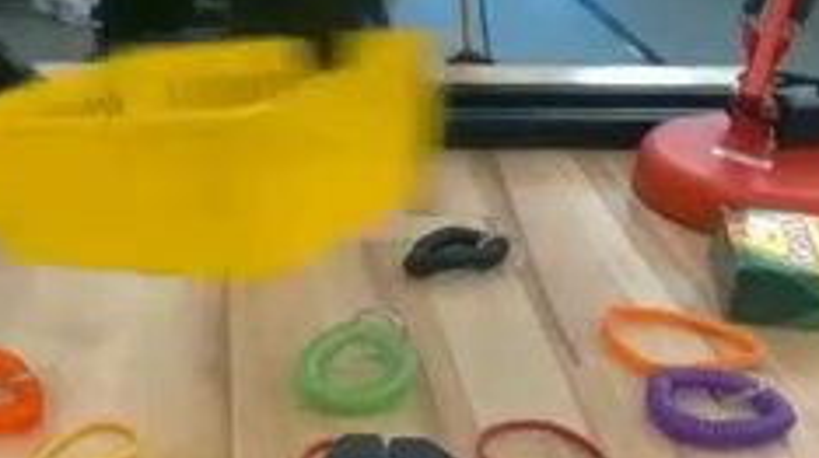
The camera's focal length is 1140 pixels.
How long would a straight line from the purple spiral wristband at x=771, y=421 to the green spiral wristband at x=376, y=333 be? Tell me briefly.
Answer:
Roughly 161 millimetres.
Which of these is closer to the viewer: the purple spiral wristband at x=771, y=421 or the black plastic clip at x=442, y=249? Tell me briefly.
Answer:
It's the purple spiral wristband.
